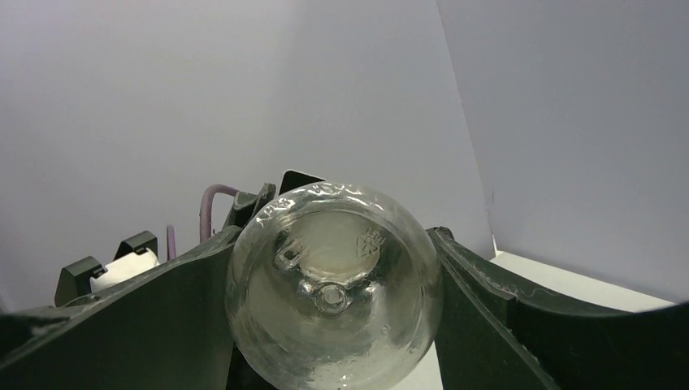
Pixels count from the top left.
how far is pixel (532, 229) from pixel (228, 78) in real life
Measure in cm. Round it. Roughly 78 cm in a straight line.
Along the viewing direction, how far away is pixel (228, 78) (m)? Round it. It's 0.68 m away.
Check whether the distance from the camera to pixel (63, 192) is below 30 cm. no
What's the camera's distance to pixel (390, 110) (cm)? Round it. Maybe 83 cm.
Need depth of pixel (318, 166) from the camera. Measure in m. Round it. 0.77 m or so.
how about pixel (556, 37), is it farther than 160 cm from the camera no
